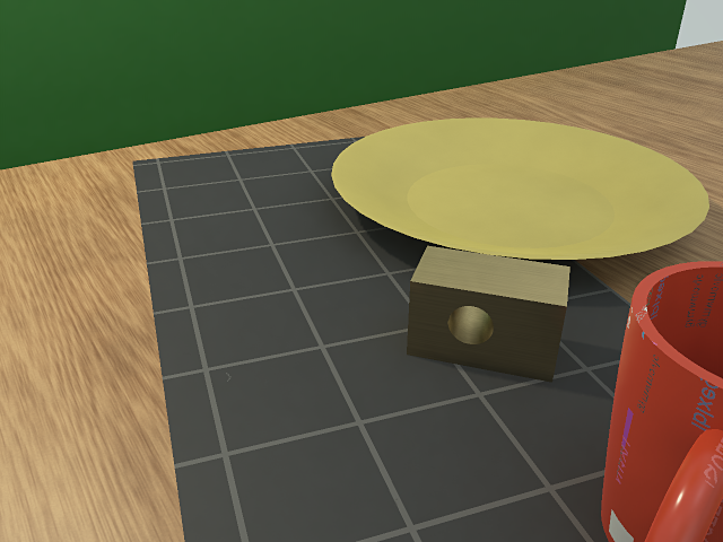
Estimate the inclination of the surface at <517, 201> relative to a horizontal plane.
0 degrees
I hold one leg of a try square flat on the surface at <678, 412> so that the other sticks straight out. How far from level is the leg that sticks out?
3 degrees
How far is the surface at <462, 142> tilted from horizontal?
25 degrees
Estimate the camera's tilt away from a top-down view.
60 degrees
